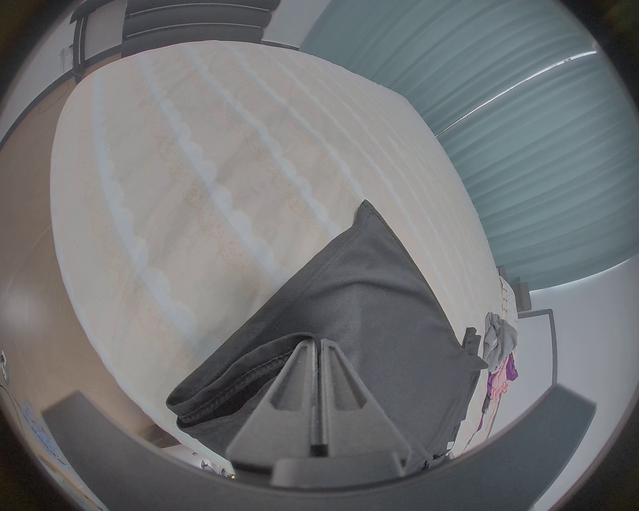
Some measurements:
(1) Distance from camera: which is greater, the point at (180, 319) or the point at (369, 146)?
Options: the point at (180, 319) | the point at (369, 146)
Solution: the point at (369, 146)
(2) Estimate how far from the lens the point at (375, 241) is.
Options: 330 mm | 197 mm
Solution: 197 mm
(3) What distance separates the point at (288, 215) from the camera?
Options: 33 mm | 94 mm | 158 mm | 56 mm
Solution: 158 mm
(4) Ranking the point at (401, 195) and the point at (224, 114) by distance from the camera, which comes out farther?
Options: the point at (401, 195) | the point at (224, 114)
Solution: the point at (401, 195)
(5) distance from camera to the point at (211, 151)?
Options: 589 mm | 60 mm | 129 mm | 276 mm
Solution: 129 mm
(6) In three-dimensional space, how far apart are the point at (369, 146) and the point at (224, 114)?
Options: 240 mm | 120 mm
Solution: 240 mm
